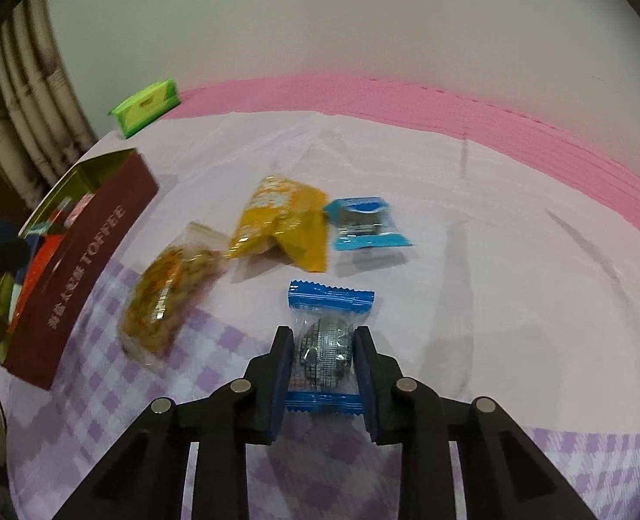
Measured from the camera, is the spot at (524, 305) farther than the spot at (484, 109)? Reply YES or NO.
NO
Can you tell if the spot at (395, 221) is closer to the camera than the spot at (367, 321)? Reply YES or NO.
NO
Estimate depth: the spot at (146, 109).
~36.3 centimetres
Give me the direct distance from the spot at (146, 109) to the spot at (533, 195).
~58.7 centimetres
